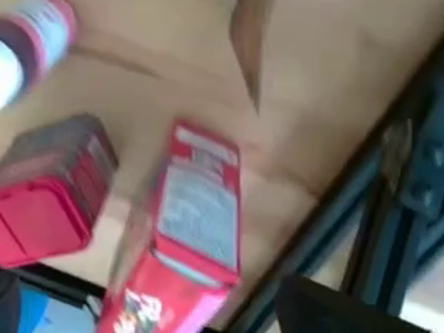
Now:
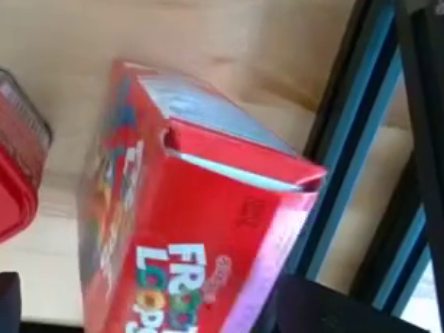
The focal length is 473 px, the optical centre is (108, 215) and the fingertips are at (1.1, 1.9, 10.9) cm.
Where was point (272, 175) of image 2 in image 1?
[207, 276]
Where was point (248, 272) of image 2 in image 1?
[183, 321]
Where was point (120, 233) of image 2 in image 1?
[130, 267]
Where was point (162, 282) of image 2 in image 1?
[136, 311]
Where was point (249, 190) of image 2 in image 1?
[190, 282]
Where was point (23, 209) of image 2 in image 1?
[82, 240]
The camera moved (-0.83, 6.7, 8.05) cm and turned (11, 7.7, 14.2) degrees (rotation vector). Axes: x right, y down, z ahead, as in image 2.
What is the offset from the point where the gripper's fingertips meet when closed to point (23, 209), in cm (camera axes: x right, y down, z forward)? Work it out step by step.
Match in image 1: (82, 240)
Lens distortion: small
Corrected for the turn = (82, 240) rotated by (-11, -7.7, -14.2) degrees = (35, 348)
Disparity in y = 348 - 209 = 139 px
Pixels from centre = 348 - 215 = 133 px
Depth = (focal length * move down - pixels from centre * move ahead) / disparity = (473 * 6.7 - 133 * 8.05) / 139 = (3169.1 - 1070.65) / 139 = 2098.45 / 139 = 15.1 cm
Right of the camera = (x - centre x) * depth / focal length = (23 - 108) * 15.1 / 473 = -2.7 cm
Down from the camera = (y - centre y) * depth / focal length = (209 - 215) * 15.1 / 473 = -0.2 cm
From the fingertips = (right, down, depth) - fingertips = (-2.7, -0.2, 15.1) - (1.1, 1.9, 10.9) = (-3.8, -2.1, 4.2) cm
Is that point where the fingertips would close? no
